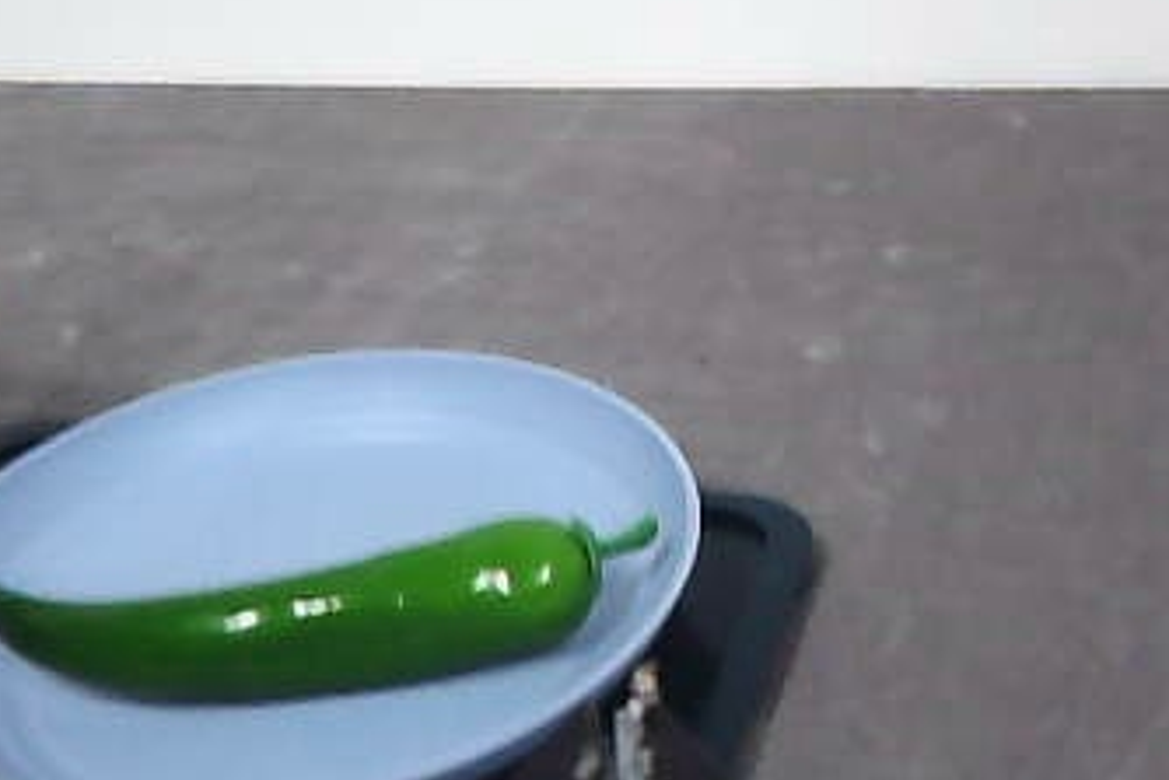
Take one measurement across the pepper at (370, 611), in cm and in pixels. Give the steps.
Physical size ≈ 13.8 cm
Edge pixels: (17, 653), (598, 585)
Apparent size = √((598 − 17)² + (653 − 585)²) = 585 px
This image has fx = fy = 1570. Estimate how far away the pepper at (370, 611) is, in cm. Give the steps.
Depth = focal length × physical size ÷ apparent size = 1570 × 13.8 ÷ 585 = 37.0 cm
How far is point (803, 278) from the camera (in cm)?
57.2
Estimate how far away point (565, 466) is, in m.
0.43
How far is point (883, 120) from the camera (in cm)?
71.3
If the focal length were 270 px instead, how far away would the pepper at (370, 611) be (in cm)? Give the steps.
Depth = focal length × physical size ÷ apparent size = 270 × 13.8 ÷ 585 = 6.4 cm
